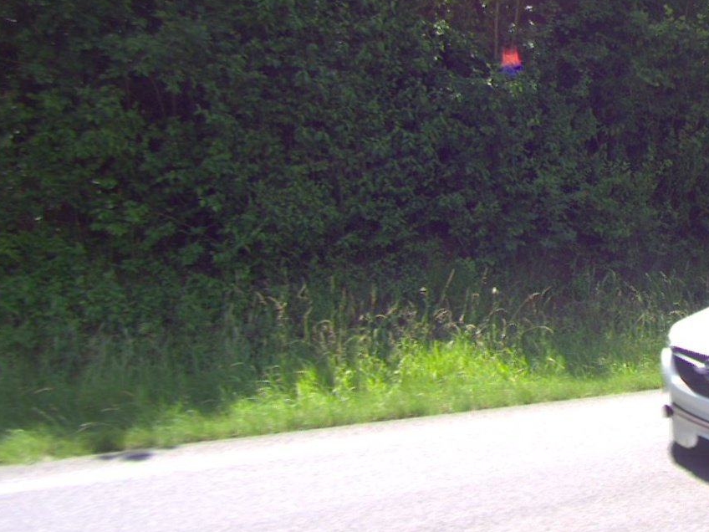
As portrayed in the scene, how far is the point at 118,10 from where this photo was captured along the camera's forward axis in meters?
10.1

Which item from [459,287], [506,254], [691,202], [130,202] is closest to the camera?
[130,202]

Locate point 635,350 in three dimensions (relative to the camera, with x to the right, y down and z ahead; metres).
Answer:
(2.95, 0.87, 8.43)

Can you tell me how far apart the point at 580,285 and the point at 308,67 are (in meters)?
4.86

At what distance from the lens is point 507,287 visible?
11.2 m

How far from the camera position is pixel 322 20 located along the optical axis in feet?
33.3

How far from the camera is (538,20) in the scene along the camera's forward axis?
37.3 feet

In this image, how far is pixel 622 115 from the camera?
39.5 ft

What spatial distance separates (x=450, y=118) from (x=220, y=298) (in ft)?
12.2

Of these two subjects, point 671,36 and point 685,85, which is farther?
point 685,85

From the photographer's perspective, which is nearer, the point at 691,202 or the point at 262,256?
the point at 262,256

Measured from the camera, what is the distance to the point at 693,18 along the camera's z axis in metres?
12.3

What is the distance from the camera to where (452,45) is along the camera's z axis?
13.3 meters

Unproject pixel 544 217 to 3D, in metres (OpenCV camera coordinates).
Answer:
(2.78, -0.67, 11.83)

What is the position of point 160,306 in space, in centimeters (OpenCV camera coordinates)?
(-204, 41, 964)

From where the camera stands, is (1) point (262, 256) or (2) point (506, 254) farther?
(2) point (506, 254)

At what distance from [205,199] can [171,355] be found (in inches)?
72.8

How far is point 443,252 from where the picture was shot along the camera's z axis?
11748 millimetres

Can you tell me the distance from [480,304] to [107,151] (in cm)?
477

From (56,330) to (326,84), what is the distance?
3.94 m

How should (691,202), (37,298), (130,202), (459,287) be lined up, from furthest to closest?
1. (691,202)
2. (459,287)
3. (130,202)
4. (37,298)

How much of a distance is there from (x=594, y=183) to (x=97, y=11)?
6804mm

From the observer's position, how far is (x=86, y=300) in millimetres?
9406
